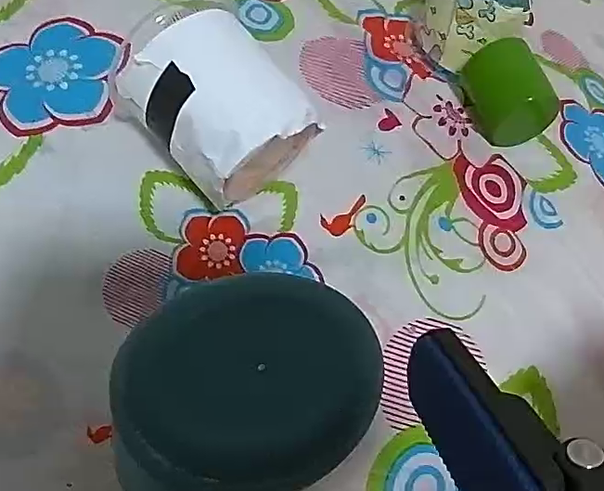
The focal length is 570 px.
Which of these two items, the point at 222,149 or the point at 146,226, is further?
the point at 146,226

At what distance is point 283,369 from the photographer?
12.3 centimetres

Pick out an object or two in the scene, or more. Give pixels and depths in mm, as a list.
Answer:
- white paper-wrapped cup (219,100): 222 mm
- dark teal cup (247,407): 117 mm
- flowered tablecloth (6,259): 227 mm
- patterned cup (478,0): 317 mm
- green cup (510,93): 312 mm

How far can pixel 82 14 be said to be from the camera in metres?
0.316

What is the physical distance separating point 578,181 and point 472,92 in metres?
0.095

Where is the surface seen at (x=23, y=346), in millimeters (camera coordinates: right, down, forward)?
(-111, 45, 211)

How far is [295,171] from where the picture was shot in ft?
0.961

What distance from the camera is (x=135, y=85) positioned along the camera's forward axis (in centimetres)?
23.6

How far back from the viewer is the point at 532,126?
0.333 metres

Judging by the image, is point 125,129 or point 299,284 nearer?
point 299,284

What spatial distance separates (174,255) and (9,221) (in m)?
0.079

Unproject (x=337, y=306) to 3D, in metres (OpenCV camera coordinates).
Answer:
(0.009, 0.015, 0.136)

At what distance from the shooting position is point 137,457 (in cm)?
11.2

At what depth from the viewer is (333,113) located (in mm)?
320

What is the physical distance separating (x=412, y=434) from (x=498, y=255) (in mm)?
112

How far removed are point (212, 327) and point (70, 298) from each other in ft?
0.424

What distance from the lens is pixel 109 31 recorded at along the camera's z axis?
1.030 feet

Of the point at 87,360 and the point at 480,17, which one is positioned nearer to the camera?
the point at 87,360
